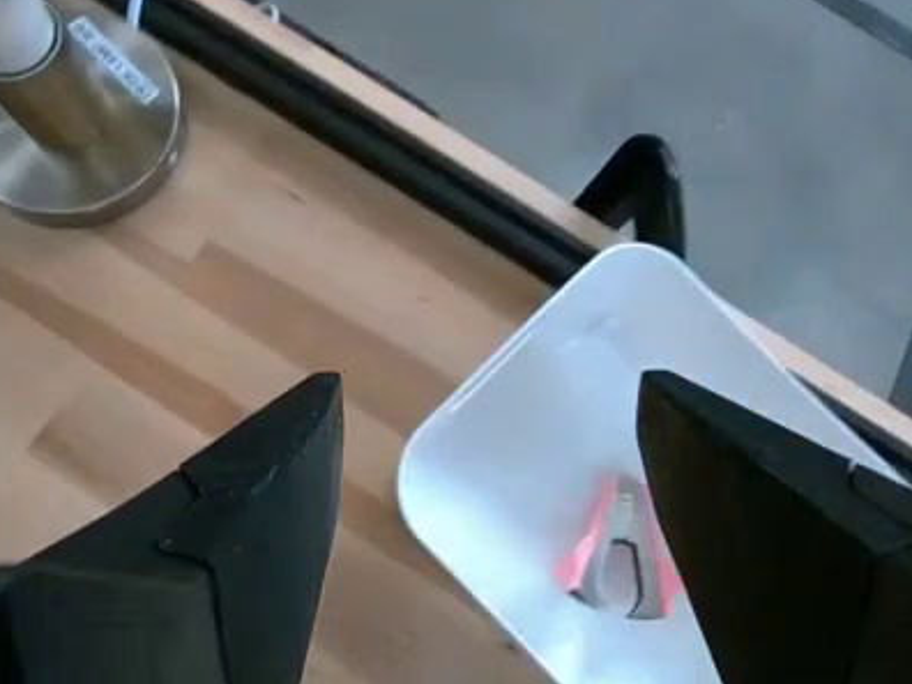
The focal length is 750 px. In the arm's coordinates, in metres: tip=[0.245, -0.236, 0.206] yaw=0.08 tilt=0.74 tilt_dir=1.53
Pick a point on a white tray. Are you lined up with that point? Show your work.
White tray: at (512, 454)
Where the gripper would land if lowered straight down: (416, 484)
Gap right in the picture ≈ 0.049 m
Gap up in the picture ≈ 0.020 m
Picture right, in the arm's axes = (cos(yaw), sin(yaw)) = (cos(0.08), sin(0.08)) = (0.997, 0.080)
Picture up, in the arm's axes = (-sin(yaw), cos(yaw)) = (-0.080, 0.997)
Move = gap right × picture right + gap up × picture up = 0.049 × (0.997, 0.080) + 0.020 × (-0.080, 0.997) = (0.047, 0.024) m
Goal = tip + move = (0.245, -0.236) + (0.047, 0.024) = (0.292, -0.212) m
Distance to move = √(0.047² + 0.024²) = 0.053 m
Lined up (within 0.02 m)? 0.053 ≥ 0.02, so no
